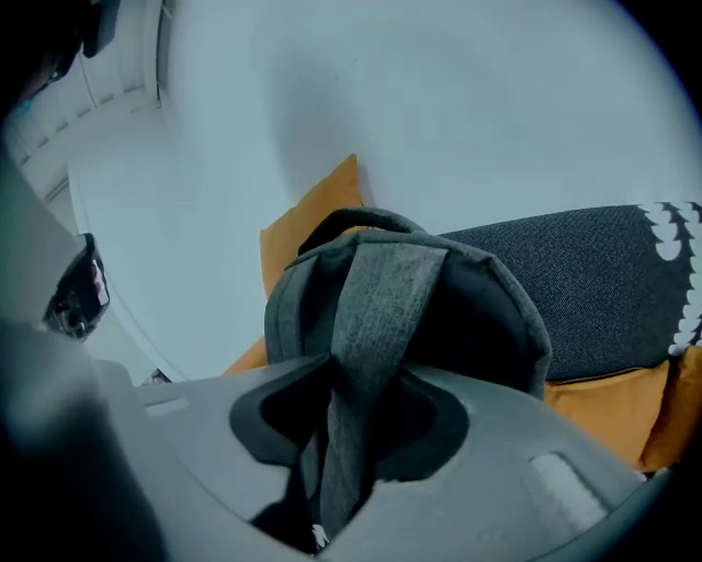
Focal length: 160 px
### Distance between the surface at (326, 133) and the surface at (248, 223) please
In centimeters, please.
About 50.7 centimeters

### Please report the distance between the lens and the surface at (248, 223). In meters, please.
About 0.581 meters

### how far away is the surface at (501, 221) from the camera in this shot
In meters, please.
About 0.160 meters

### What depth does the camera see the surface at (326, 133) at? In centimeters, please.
About 23.5 centimeters

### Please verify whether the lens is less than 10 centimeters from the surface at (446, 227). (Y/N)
N

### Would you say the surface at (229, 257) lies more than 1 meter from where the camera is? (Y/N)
N

